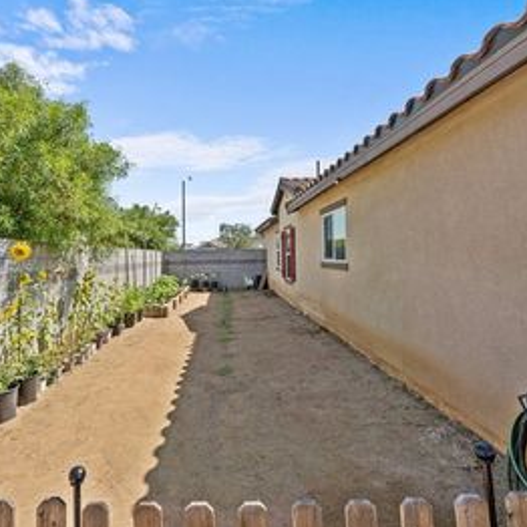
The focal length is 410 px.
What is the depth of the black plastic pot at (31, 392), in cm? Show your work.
Edges: (29, 375), (29, 404)
True span ~ 29.8 cm
Span in pixels = 404 - 375 = 29 px
Distance = focal length * true span / span in pixels = 410 * 29.8 / 29 = 421.3 cm
